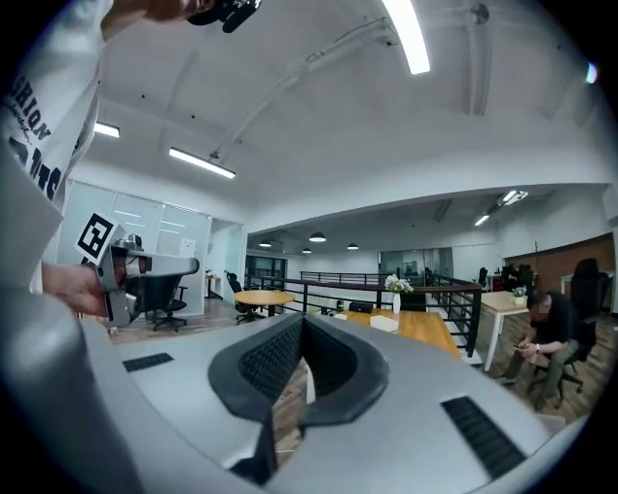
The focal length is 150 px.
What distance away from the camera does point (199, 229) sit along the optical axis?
2.963 meters

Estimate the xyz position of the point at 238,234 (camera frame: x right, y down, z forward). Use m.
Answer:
(-1.964, -0.338, 3.887)

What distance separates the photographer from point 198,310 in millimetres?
2756

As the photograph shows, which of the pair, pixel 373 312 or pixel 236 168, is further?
pixel 236 168

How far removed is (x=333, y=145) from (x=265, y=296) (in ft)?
10.174

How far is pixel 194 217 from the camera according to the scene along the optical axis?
9.502 feet

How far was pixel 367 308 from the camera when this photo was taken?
4.748 ft

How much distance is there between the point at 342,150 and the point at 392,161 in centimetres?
103.0

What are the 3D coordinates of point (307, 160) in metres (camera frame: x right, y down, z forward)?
(-0.038, -1.913, 2.990)

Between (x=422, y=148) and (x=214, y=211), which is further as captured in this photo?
(x=214, y=211)

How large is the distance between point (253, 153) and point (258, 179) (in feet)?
3.383

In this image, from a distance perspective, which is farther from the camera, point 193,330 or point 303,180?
point 303,180

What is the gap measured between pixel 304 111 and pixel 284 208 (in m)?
1.967

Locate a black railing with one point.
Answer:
(317, 289)

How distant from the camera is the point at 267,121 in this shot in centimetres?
214.1

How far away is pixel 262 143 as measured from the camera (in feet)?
8.724

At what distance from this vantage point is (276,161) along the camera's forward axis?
3275 mm

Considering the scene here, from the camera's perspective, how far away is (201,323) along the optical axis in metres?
2.395
